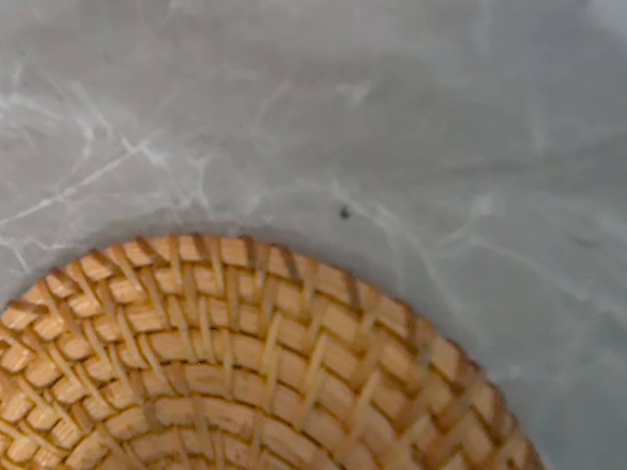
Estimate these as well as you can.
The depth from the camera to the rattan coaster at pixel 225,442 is 3.8 in.
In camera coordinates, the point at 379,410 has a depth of 3.7 in.
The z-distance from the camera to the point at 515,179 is 4.1 in.
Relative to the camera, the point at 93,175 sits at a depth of 4.2 in.
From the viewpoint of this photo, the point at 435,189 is 4.1 in away.
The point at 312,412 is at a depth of 3.7 in.
